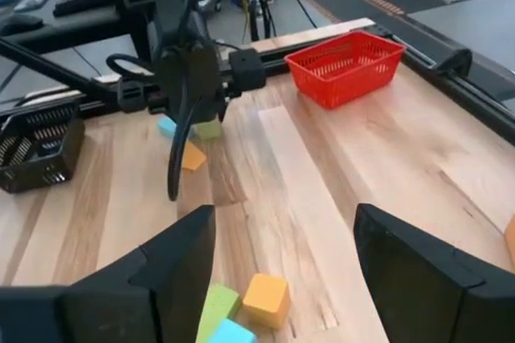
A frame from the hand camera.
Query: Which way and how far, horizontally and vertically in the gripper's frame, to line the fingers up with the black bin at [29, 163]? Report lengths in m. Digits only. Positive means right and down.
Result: -0.301, 0.100
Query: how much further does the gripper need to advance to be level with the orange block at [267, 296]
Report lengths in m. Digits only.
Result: 0.124
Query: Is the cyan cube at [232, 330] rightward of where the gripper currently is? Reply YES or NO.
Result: NO
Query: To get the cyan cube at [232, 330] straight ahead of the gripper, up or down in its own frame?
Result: down
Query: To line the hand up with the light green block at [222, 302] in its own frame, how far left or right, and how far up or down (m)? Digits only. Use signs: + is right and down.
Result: -0.038, 0.157
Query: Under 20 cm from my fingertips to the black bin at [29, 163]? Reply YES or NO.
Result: NO
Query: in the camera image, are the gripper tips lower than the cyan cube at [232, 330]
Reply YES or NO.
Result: NO
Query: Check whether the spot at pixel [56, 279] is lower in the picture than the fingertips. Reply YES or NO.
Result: YES
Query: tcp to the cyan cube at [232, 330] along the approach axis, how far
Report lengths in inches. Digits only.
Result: 4.0
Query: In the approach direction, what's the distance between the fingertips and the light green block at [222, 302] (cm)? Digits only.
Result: 13.5
